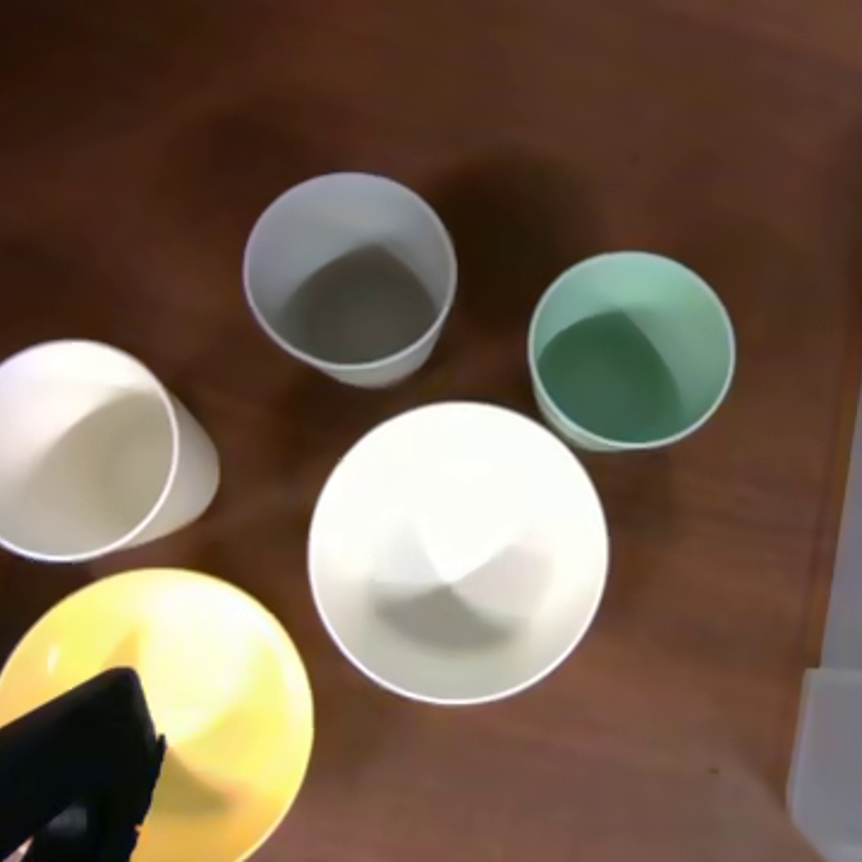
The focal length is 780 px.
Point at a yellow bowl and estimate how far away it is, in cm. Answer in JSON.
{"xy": [166, 623], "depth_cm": 33.6}
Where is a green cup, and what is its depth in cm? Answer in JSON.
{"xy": [630, 338], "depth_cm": 36.7}
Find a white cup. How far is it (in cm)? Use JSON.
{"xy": [82, 451], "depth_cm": 33.8}
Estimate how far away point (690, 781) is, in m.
0.351
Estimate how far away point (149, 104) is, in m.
0.383
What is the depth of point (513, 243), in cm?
38.6
